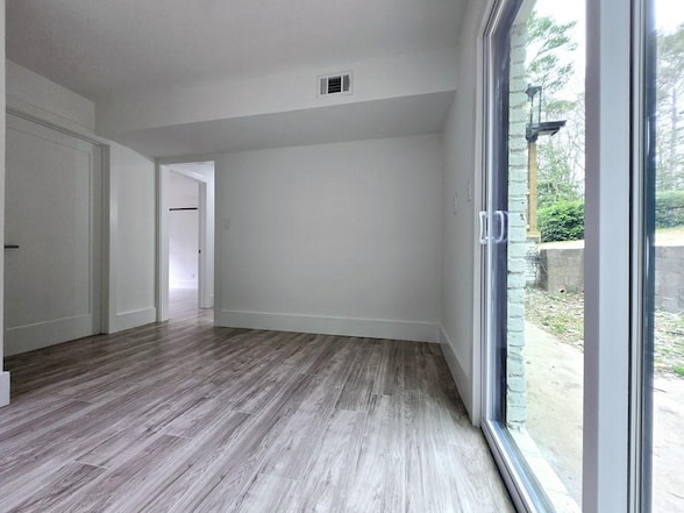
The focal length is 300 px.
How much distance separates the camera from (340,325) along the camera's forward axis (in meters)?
3.28

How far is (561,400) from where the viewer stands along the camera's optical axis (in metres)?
0.93

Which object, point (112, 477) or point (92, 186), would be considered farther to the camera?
point (92, 186)

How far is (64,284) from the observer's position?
2.94 metres

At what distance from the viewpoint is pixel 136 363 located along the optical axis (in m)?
2.29

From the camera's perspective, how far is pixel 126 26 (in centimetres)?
205

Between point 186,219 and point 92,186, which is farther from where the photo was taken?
point 186,219

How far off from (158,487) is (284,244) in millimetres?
2608

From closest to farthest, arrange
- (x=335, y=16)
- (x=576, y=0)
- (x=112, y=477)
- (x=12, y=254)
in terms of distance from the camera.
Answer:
(x=576, y=0) → (x=112, y=477) → (x=335, y=16) → (x=12, y=254)

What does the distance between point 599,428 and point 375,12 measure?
2.31 meters

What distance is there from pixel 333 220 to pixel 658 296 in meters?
2.85

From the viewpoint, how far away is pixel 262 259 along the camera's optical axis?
139 inches

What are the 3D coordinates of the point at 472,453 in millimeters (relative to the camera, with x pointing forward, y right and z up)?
(1289, 551, -834)

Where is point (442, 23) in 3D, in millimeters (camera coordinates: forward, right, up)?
(2040, 654, 1524)

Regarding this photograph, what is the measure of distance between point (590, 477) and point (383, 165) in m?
2.90

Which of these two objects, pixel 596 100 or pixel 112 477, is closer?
pixel 596 100

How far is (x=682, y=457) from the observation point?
0.55m

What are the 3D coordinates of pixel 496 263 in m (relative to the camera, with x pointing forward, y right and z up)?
(1.46, 0.73, -0.03)

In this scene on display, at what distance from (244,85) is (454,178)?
6.34 feet

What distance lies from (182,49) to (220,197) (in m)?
1.61

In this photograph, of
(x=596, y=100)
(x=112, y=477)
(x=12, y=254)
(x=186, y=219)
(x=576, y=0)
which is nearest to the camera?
(x=596, y=100)

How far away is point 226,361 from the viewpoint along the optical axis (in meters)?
2.38

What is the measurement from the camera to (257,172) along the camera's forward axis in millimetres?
3514
